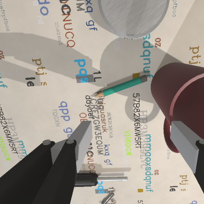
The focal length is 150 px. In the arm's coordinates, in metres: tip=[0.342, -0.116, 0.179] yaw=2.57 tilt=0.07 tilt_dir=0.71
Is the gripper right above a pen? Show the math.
Pen: at (122, 86)
Going straight down, the gripper lands at: (128, 96)
Error right in the image ≈ -0.011 m
Error up in the image ≈ 0.018 m
Image right, in the arm's axes = (cos(yaw), sin(yaw)) = (cos(2.57), sin(2.57)) = (-0.841, 0.541)
Image up, in the arm's axes = (-sin(yaw), cos(yaw)) = (-0.541, -0.841)
Move = error right · image right + error up · image up = -0.011 · (-0.841, 0.541) + 0.018 · (-0.541, -0.841) = (0.000, -0.021) m
New position = tip + move = (0.342, -0.116) + (0.000, -0.021) = (0.342, -0.137) m
Length of the move = √(0.000² + (-0.021)²) = 0.021 m
Lined up (within 0.02 m)? 0.021 ≥ 0.02, so no
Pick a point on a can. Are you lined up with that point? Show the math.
Can: at (133, 11)
Going straight down, the gripper lands at: (128, 96)
Error right in the image ≈ 0.002 m
Error up in the image ≈ 0.113 m
Image right, in the arm's axes = (cos(yaw), sin(yaw)) = (cos(2.57), sin(2.57)) = (-0.841, 0.541)
Image up, in the arm's axes = (-sin(yaw), cos(yaw)) = (-0.541, -0.841)
Move = error right · image right + error up · image up = 0.002 · (-0.841, 0.541) + 0.113 · (-0.541, -0.841) = (-0.063, -0.094) m
New position = tip + move = (0.342, -0.116) + (-0.063, -0.094) = (0.279, -0.210) m
Length of the move = √((-0.063)² + (-0.094)²) = 0.113 m
Lined up (within 0.02 m)? 0.113 ≥ 0.02, so no
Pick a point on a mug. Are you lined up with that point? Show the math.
Mug: at (201, 101)
Going straight down, the gripper lands at: (128, 96)
Error right in the image ≈ 0.103 m
Error up in the image ≈ 0.003 m
Image right, in the arm's axes = (cos(yaw), sin(yaw)) = (cos(2.57), sin(2.57)) = (-0.841, 0.541)
Image up, in the arm's axes = (-sin(yaw), cos(yaw)) = (-0.541, -0.841)
Move = error right · image right + error up · image up = 0.103 · (-0.841, 0.541) + 0.003 · (-0.541, -0.841) = (-0.088, 0.053) m
New position = tip + move = (0.342, -0.116) + (-0.088, 0.053) = (0.254, -0.063) m
Length of the move = √((-0.088)² + 0.053²) = 0.103 m
Lined up (within 0.02 m)? 0.103 ≥ 0.02, so no
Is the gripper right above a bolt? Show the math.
Bolt: at (107, 200)
Going straight down, the gripper lands at: (128, 96)
Error right in the image ≈ -0.041 m
Error up in the image ≈ -0.226 m
Image right, in the arm's axes = (cos(yaw), sin(yaw)) = (cos(2.57), sin(2.57)) = (-0.841, 0.541)
Image up, in the arm's axes = (-sin(yaw), cos(yaw)) = (-0.541, -0.841)
Move = error right · image right + error up · image up = -0.041 · (-0.841, 0.541) + (-0.226) · (-0.541, -0.841) = (0.157, 0.168) m
New position = tip + move = (0.342, -0.116) + (0.157, 0.168) = (0.499, 0.052) m
Length of the move = √(0.157² + 0.168²) = 0.230 m
Lined up (within 0.02 m)? 0.230 ≥ 0.02, so no
